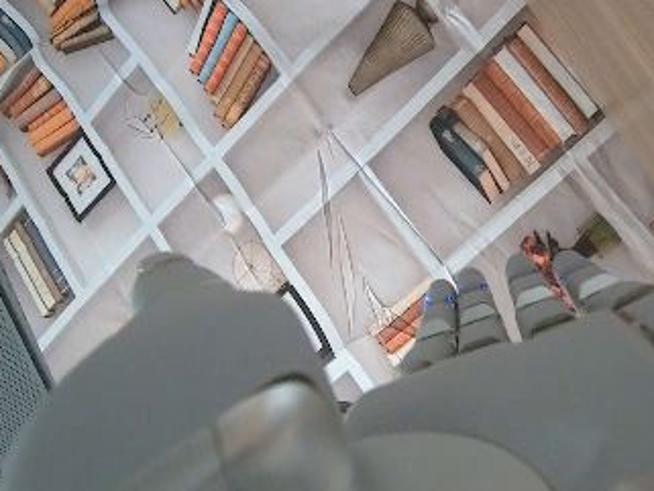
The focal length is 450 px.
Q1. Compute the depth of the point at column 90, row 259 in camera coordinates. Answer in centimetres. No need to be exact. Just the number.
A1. 78

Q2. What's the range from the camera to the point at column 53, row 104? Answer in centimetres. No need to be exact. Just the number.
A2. 82

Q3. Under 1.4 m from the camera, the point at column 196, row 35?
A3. yes

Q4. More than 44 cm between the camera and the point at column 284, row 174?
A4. yes

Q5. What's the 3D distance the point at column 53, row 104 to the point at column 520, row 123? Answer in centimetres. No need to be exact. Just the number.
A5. 73

